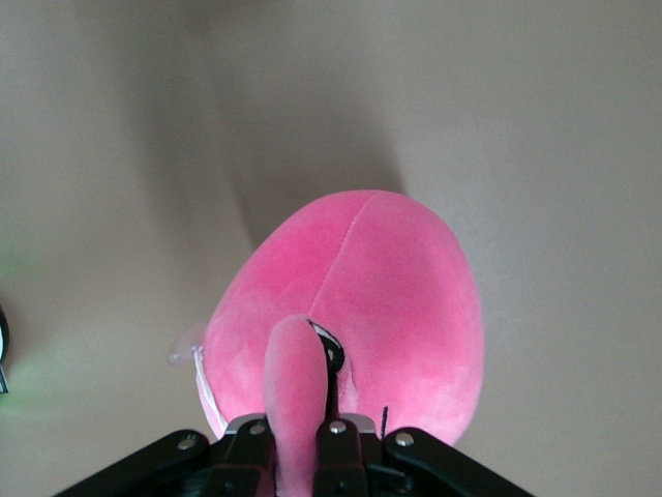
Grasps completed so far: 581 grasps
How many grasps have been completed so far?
581 grasps
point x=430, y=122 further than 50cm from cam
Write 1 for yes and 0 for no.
0
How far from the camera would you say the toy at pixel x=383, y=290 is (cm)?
19.1
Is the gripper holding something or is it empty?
Holding something
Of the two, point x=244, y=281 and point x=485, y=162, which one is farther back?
point x=485, y=162
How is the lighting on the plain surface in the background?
It is dim and uneven, with a soft dark shadow in the upper part.
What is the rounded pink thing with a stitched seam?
It is a soft plush toy.
